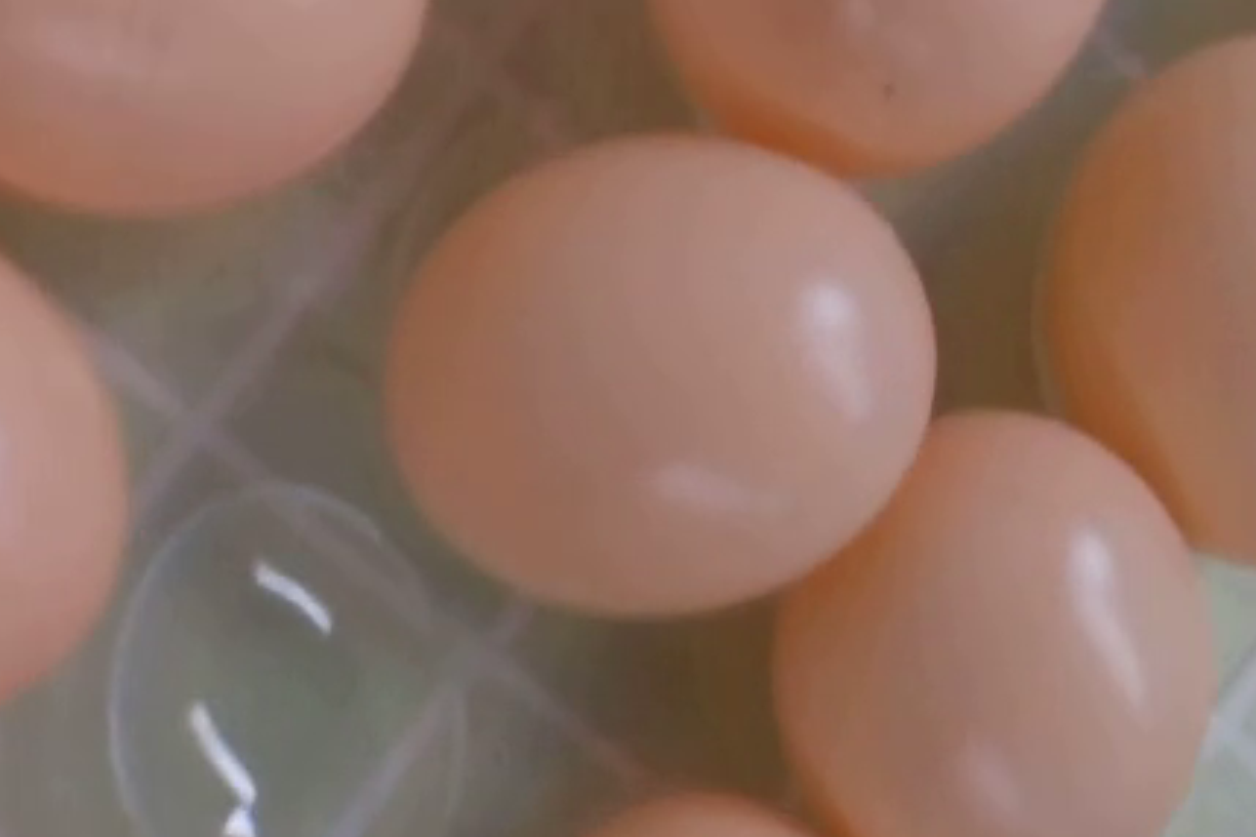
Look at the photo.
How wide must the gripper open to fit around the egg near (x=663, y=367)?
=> Around 5.4 centimetres.
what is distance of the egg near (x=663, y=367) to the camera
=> Around 16.4 centimetres.
